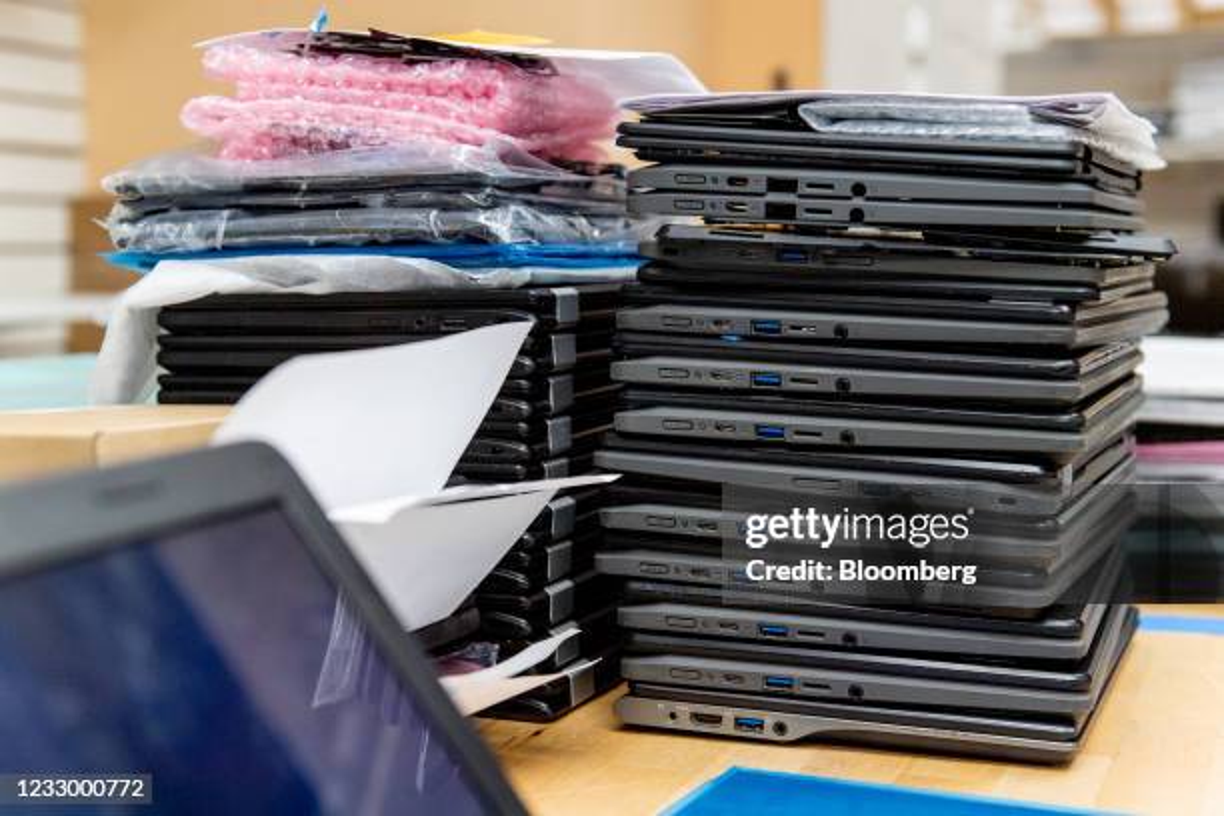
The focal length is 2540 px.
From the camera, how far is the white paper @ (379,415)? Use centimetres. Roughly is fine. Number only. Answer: 104
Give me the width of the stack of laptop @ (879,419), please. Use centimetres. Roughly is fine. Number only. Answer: 28
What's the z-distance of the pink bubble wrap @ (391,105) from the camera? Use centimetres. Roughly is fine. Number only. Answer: 126
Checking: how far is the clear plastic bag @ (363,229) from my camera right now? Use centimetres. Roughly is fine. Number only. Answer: 124
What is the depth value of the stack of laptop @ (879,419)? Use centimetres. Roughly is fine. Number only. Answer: 117
